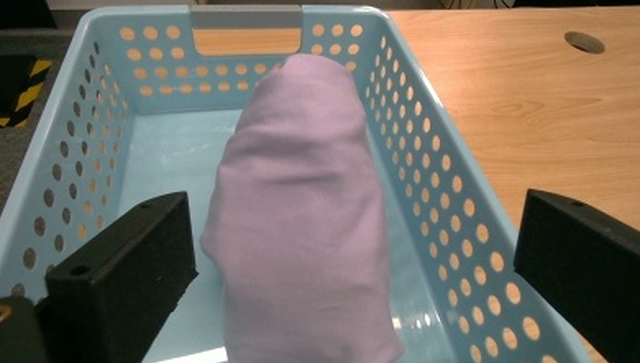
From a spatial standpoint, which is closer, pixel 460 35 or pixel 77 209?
pixel 77 209

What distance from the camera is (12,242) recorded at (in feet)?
0.435

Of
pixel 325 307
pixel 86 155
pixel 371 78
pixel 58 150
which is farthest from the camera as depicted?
pixel 371 78

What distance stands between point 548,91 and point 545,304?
1.020 feet

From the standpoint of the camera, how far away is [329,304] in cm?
14.8

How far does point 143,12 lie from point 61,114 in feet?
0.331

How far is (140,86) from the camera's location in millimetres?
271

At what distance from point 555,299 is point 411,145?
162 mm

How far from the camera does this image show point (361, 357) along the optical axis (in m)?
0.146

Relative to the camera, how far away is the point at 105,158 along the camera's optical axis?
22.0 cm

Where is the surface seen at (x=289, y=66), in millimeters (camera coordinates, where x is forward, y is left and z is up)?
(169, 15, 55)

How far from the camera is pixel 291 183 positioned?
159mm

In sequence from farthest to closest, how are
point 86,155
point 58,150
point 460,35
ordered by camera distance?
point 460,35, point 86,155, point 58,150

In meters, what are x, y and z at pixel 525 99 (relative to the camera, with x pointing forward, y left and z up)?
(0.359, -0.208, 0.083)

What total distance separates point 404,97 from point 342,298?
148 mm

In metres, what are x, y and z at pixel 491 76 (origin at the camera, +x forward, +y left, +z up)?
(0.377, -0.181, 0.111)

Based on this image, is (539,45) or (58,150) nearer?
(58,150)

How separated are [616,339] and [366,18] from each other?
253 mm

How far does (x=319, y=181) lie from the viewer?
157mm

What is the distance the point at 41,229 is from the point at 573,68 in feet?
1.655

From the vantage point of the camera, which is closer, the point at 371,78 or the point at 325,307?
the point at 325,307

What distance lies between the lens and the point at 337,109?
0.549 ft

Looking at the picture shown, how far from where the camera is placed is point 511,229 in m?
0.159
